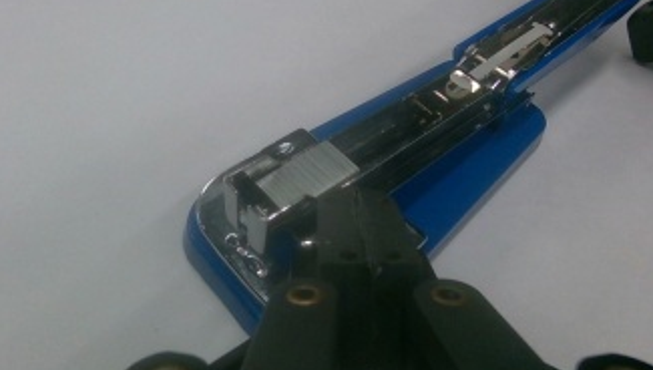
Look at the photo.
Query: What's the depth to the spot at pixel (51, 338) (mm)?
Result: 106 millimetres.
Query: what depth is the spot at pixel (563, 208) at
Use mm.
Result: 156 millimetres.
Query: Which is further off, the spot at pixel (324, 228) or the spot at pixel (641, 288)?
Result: The spot at pixel (641, 288).
